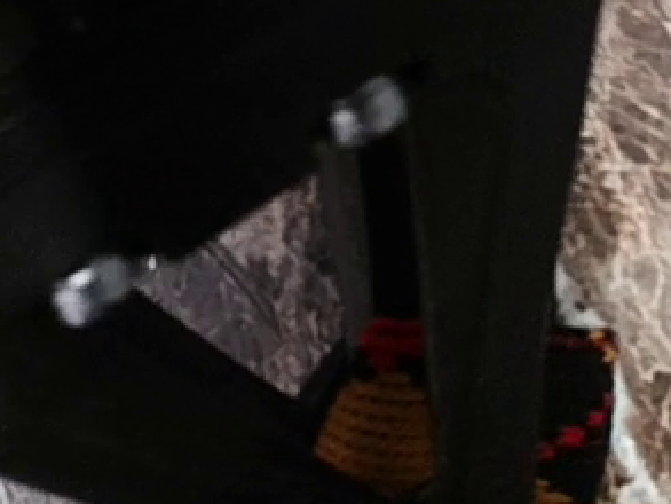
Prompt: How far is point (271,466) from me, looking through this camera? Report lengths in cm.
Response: 6.5cm.

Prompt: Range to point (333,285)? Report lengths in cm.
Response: 12.7cm.

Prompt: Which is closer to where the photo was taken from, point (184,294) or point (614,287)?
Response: Point (614,287).

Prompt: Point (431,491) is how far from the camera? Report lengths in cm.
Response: 8.0cm.

